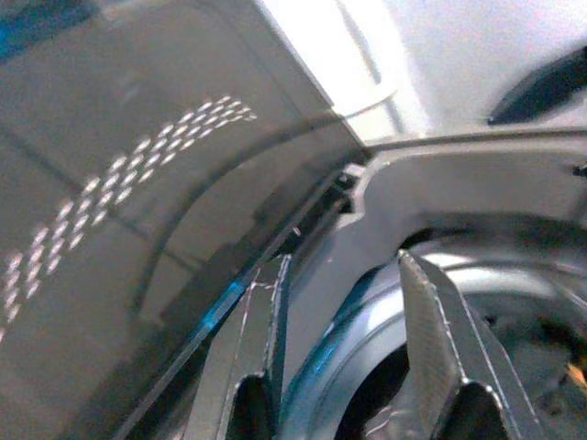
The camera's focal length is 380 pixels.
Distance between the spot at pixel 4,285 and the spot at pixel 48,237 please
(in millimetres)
approx 39 millimetres
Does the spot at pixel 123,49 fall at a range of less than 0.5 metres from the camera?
Yes
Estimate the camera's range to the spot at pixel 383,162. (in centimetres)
About 37 centimetres.
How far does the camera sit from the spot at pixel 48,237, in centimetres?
The depth is 26 centimetres.
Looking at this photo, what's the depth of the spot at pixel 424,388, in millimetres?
Close to 79 millimetres.
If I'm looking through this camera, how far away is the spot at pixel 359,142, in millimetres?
421 millimetres, roughly.
